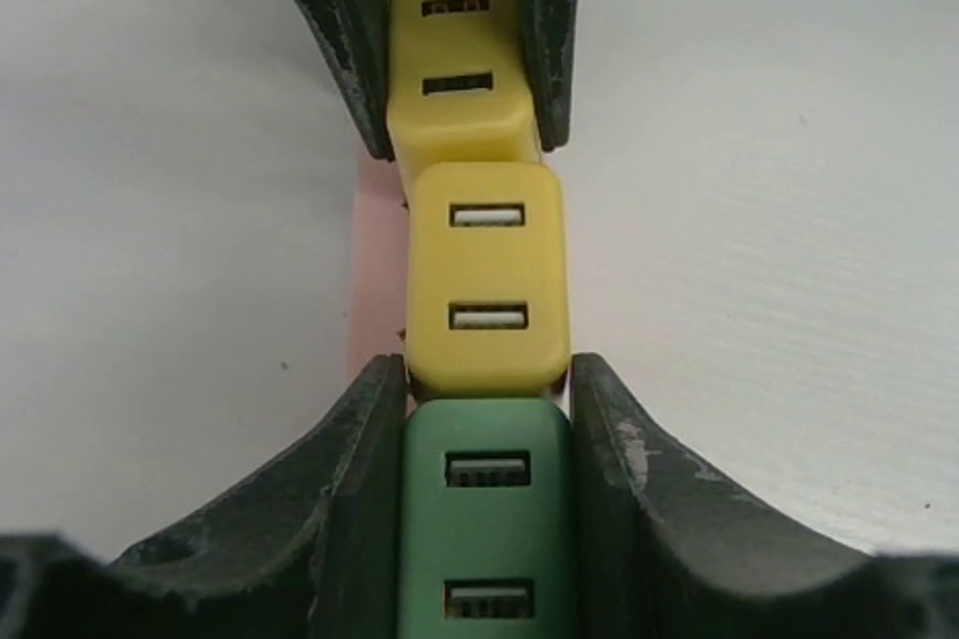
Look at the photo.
I'd like to know the width of the yellow plug at (486, 281). (in centimeters) Use a full sentence. Answer: For the yellow plug at (486, 281), the width is 2.5 cm.
Along the viewing direction, how far away is the yellow plug at (486, 281) (centimeters)? Use a full sentence. Answer: The yellow plug at (486, 281) is at a depth of 14.2 cm.
